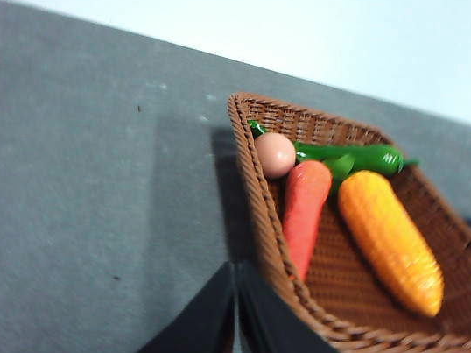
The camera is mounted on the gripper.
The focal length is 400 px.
(1) How far away is the basket at pixel 405,338 from the hand's fingertips in millimeters? Format: JSON
Solution: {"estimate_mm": 133}
